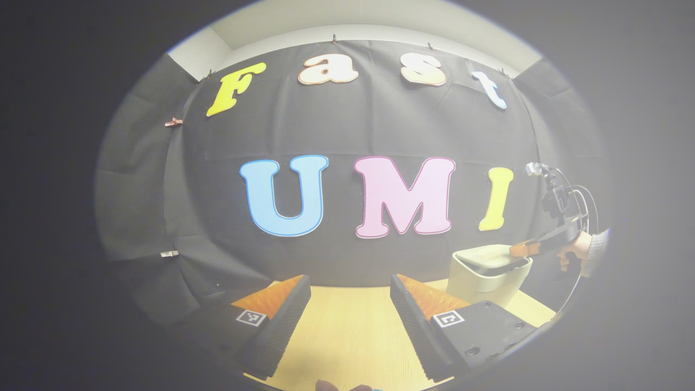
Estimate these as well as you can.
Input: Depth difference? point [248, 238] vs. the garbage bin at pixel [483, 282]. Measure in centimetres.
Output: 34.8 cm
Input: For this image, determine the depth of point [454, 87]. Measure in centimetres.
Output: 49.6 cm
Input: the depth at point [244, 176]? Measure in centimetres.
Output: 54.6 cm
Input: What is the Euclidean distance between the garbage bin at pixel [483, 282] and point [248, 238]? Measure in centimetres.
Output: 77.2 cm
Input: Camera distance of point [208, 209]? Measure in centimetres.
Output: 55.6 cm
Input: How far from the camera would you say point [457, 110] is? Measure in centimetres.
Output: 50.6 cm
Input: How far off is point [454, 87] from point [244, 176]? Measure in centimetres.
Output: 96.2 cm
